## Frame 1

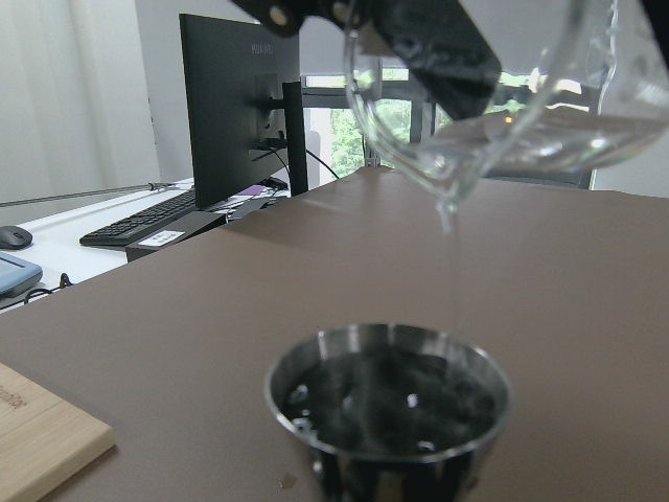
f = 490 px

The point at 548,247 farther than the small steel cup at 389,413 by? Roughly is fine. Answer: 566 mm
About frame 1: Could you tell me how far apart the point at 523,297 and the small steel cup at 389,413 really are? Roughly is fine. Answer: 461 mm
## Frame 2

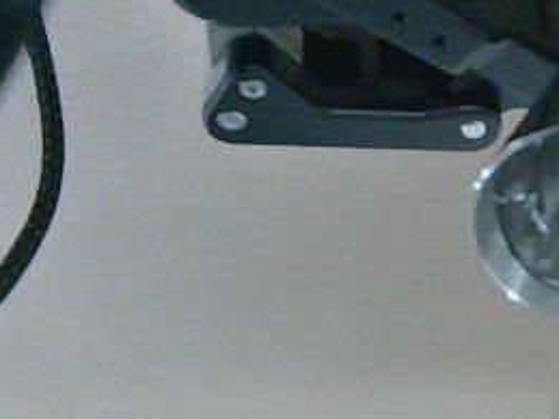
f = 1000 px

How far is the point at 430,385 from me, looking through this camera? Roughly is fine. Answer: 540 mm
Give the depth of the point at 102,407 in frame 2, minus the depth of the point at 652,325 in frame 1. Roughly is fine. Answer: 144 mm
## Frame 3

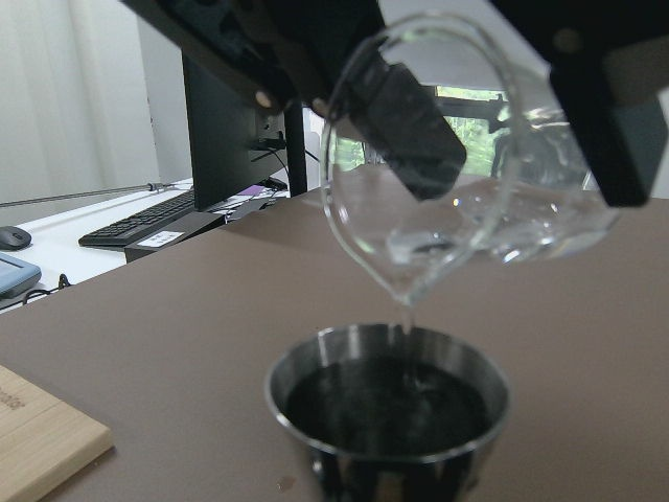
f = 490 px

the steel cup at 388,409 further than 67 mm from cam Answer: yes
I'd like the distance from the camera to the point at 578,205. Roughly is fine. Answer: 178 mm
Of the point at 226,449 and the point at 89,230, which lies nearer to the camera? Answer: the point at 226,449
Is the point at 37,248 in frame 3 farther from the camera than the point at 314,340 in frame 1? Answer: yes
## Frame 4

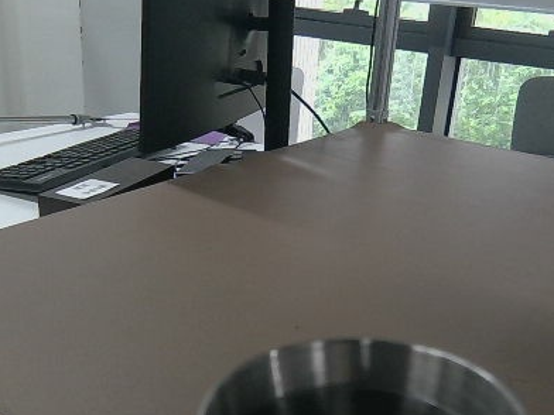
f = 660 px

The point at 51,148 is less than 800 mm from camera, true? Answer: no
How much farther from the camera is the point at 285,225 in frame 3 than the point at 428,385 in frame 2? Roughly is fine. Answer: 331 mm
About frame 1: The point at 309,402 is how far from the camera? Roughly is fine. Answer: 180 mm
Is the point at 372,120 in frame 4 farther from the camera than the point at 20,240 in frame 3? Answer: yes
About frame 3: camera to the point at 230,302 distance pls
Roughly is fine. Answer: 597 mm
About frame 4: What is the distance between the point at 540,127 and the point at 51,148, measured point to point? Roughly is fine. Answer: 1535 mm
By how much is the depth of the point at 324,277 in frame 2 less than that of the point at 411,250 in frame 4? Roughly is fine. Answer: 196 mm
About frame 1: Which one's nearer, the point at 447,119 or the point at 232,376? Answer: the point at 447,119
